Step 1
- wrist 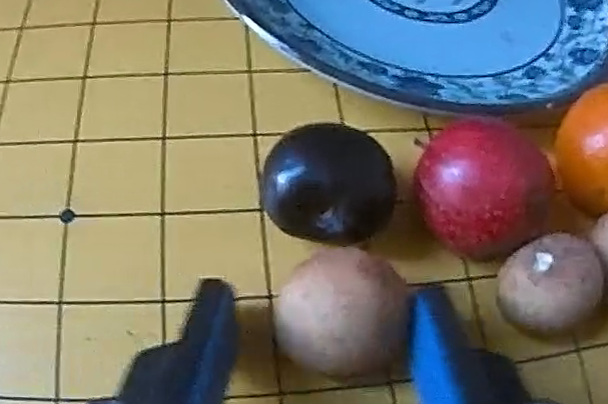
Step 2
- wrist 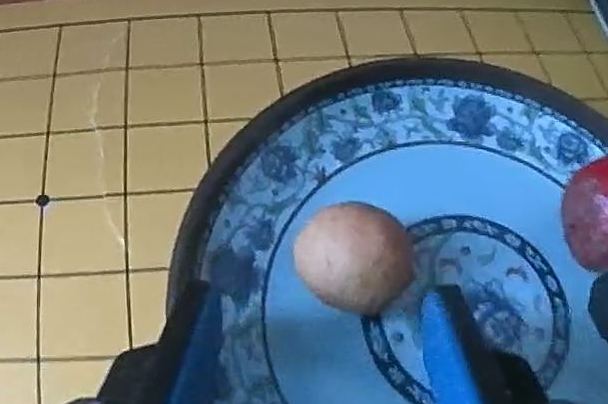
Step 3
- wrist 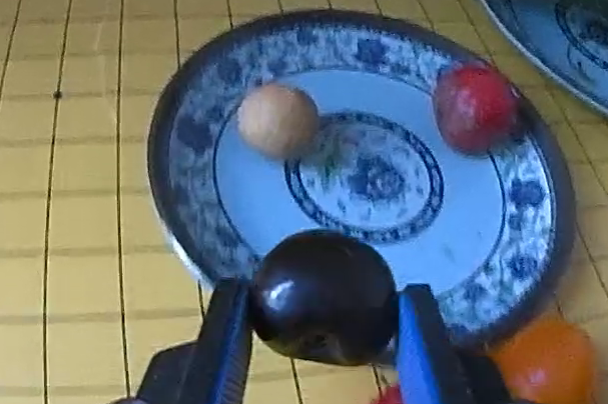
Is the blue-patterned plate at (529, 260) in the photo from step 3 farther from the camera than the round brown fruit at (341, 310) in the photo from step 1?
yes
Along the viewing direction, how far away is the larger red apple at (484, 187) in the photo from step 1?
about 125 millimeters
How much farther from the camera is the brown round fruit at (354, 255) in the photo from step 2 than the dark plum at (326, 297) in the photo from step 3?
20 millimeters
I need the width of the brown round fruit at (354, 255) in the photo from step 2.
about 26 millimeters
